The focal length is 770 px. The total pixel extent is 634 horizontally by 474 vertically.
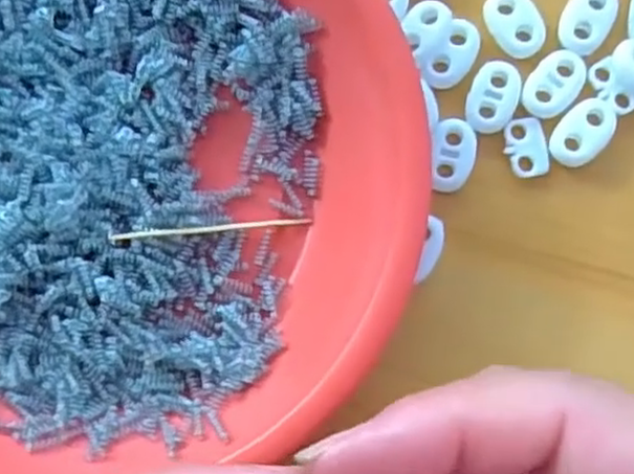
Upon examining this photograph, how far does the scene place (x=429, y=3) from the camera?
0.799 feet

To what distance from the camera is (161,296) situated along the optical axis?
0.785 ft

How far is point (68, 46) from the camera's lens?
25.0 cm

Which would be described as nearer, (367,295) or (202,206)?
(367,295)

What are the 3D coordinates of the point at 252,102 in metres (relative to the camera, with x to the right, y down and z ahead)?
(-0.020, -0.041, 0.244)

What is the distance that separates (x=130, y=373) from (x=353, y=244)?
0.078 metres

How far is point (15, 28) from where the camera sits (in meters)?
0.251

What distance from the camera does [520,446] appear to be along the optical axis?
116 mm

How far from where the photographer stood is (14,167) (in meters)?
0.245

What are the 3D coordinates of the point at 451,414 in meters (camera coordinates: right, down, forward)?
(0.021, 0.028, 0.117)

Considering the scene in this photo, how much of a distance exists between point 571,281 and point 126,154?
14.1 cm

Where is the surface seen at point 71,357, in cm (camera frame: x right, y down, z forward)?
(-7.4, 3.7, 23.8)

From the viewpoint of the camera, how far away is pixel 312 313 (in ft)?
0.754

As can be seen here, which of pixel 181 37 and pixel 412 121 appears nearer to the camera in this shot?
pixel 412 121

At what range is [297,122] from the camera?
0.244 m

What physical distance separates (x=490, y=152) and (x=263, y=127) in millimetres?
71

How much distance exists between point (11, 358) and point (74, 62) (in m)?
0.093

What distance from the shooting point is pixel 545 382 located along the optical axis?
11.8cm

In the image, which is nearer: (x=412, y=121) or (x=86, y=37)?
(x=412, y=121)

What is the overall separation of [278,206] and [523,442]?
141 millimetres

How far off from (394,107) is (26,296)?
125 mm
